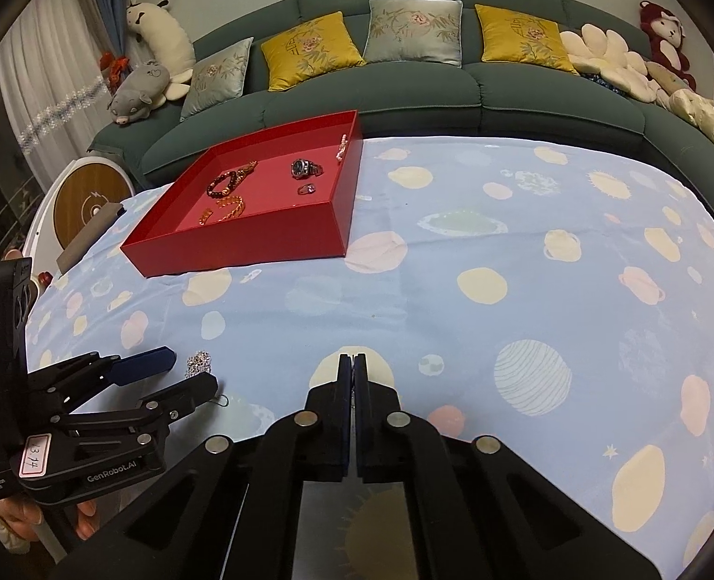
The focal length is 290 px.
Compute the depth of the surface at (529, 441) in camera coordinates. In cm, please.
11.2 cm
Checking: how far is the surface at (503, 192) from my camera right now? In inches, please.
9.4 in
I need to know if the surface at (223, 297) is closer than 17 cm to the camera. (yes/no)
no
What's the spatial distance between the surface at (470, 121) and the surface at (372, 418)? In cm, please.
91.8 cm
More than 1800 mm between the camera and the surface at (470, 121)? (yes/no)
no
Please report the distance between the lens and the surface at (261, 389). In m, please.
0.161 m
